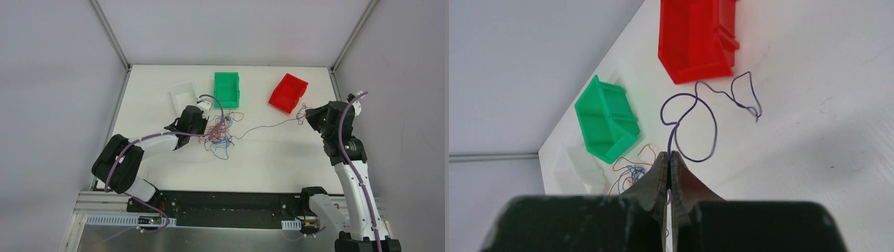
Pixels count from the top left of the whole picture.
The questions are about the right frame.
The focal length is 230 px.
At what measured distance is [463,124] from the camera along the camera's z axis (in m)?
0.70

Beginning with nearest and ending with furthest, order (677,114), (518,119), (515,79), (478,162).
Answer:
(677,114) < (515,79) < (518,119) < (478,162)

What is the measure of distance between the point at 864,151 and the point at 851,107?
2.23 inches

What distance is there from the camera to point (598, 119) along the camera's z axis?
617 millimetres

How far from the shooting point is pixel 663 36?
16.04 inches

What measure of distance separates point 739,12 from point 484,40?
568 millimetres

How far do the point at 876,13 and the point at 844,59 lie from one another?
60mm

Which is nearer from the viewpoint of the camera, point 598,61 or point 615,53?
point 615,53

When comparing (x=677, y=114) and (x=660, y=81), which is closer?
(x=677, y=114)

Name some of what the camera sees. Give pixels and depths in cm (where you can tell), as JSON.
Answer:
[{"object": "purple strand", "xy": [715, 132]}, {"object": "red bin", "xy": [696, 42], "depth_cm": 44.4}]

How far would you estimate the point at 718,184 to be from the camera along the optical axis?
0.40 m

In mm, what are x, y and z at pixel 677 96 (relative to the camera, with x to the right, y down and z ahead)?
(18, -62, 475)

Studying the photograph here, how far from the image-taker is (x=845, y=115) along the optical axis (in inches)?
11.26

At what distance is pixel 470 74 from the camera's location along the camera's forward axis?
1.897ft

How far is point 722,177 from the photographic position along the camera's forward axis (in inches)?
15.51

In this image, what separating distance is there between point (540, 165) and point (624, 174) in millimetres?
588

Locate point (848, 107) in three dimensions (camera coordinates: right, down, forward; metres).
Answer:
(0.231, -0.024, 0.284)

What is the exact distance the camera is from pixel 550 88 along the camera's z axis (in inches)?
28.21
